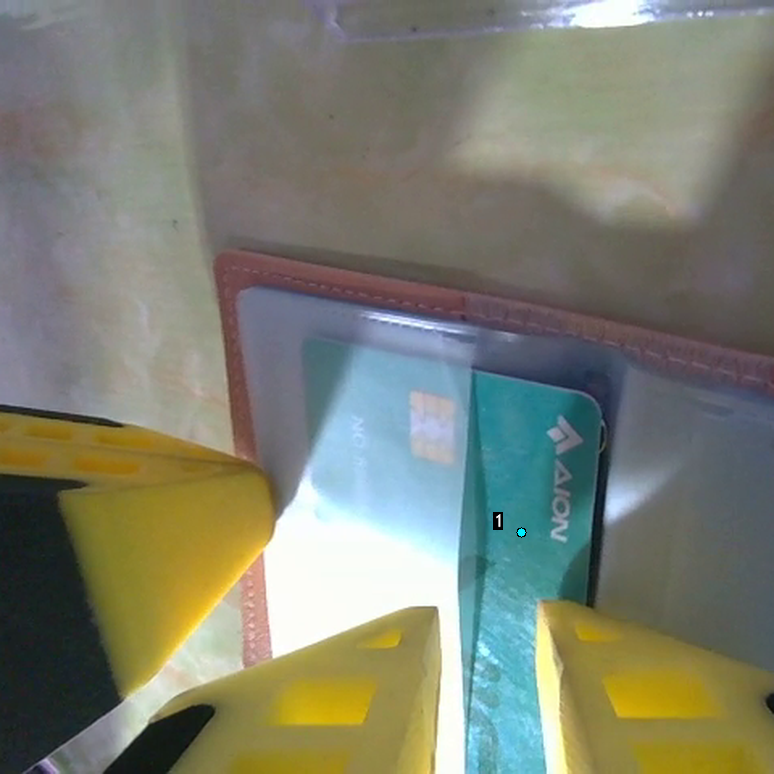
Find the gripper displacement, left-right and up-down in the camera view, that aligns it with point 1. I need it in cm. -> right: 1 and up: 1
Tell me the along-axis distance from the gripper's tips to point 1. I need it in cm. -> 1
